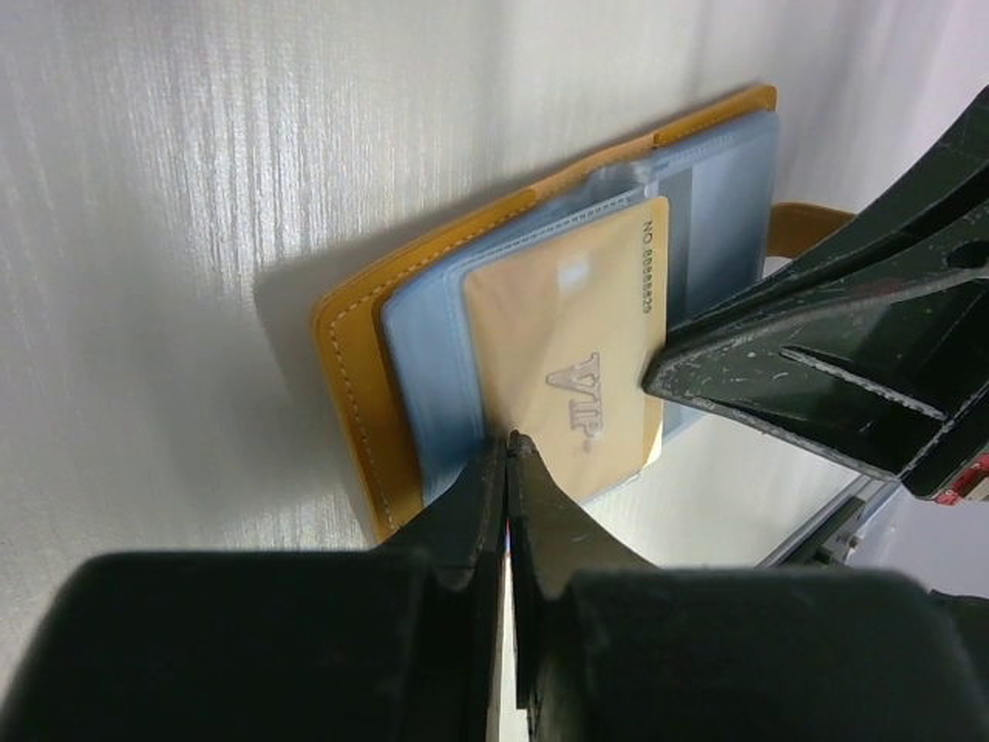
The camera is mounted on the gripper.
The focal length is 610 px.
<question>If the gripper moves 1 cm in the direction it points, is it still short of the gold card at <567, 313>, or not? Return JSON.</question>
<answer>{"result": true}</answer>
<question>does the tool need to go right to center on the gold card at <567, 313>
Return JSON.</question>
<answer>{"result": true}</answer>
